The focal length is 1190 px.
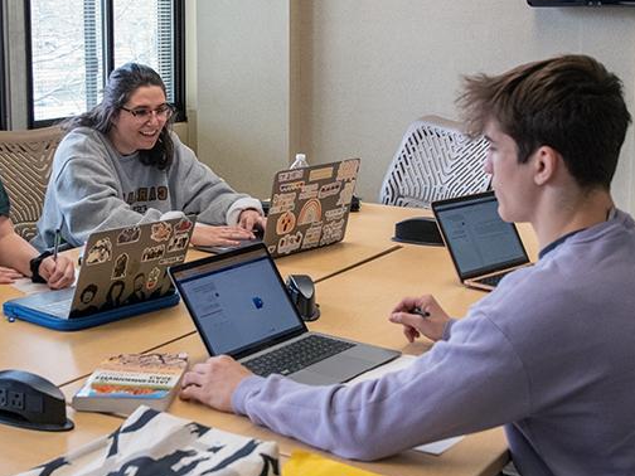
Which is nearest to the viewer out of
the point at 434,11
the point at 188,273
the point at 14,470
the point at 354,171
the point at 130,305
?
the point at 14,470

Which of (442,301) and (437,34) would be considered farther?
(437,34)

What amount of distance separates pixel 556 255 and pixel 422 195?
110 inches

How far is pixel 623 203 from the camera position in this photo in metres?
5.14

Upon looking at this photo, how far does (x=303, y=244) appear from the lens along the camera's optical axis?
10.9 feet

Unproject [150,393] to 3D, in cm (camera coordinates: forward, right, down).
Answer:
(195, -28, 26)

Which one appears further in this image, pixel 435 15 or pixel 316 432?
pixel 435 15

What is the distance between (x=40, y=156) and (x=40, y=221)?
603mm

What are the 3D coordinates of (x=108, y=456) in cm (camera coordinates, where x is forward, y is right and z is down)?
(156, -28, 29)

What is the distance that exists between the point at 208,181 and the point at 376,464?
2116mm

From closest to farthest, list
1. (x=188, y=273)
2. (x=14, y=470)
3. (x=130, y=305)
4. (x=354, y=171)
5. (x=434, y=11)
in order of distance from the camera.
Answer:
(x=14, y=470) < (x=188, y=273) < (x=130, y=305) < (x=354, y=171) < (x=434, y=11)

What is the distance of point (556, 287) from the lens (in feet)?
5.47

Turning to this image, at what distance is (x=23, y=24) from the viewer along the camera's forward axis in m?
5.07

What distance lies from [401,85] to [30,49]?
5.47 feet

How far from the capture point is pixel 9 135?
3964mm

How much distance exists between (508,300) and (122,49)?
170 inches

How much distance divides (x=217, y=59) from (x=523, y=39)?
151 cm

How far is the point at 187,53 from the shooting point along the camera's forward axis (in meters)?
6.05

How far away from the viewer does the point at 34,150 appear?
160 inches

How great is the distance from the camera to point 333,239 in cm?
344

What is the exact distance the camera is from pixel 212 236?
3.44 meters

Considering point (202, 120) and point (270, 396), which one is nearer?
point (270, 396)

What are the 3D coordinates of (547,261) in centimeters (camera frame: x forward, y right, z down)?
(174, 33, 3)
